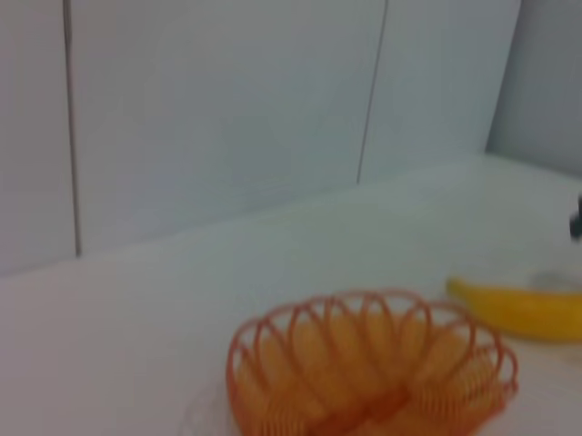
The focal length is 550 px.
[INFO] distance camera to point (455, 320): 434 millimetres
[INFO] far object point (195, 395) vs the banana located at (526, 313): The banana located at (526, 313)
[INFO] range the basket located at (363, 372) to point (195, 395): 101 millimetres
[INFO] the basket located at (363, 372) distance to camera: 338 millimetres
[INFO] point (559, 40) z distance from camera: 845 millimetres
[INFO] point (80, 364) z-depth: 348 millimetres
[INFO] measured depth of point (533, 68): 881 millimetres
[INFO] line length the banana located at (526, 313) to point (559, 40): 599 millimetres
